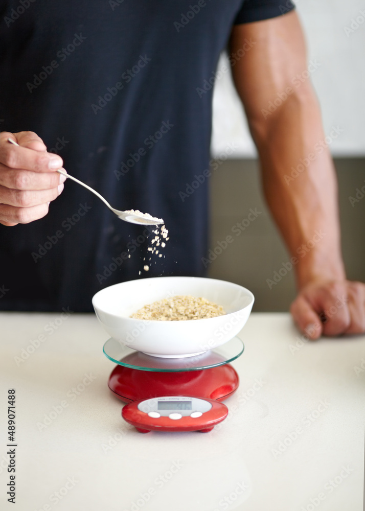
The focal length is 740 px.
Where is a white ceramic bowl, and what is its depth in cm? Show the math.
Location: (172, 330)
Edge pixels: (97, 315), (249, 314)
Size in the image = √((249 − 97)² + (315 − 314)²) = 152 px
True size ≈ 15.8 cm
Distance = focal length × true size ÷ size in the image = 740 × 15.8 ÷ 152 = 76.9 cm
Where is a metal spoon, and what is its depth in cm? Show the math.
Location: (121, 215)
Edge pixels: (7, 140), (162, 223)
Size in the image = √((162 − 7)² + (223 − 140)²) = 176 px
True size ≈ 20.8 cm
Distance = focal length × true size ÷ size in the image = 740 × 20.8 ÷ 176 = 87.5 cm
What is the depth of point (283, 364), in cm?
86.2
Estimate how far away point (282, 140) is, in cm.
117.2
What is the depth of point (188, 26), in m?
1.080
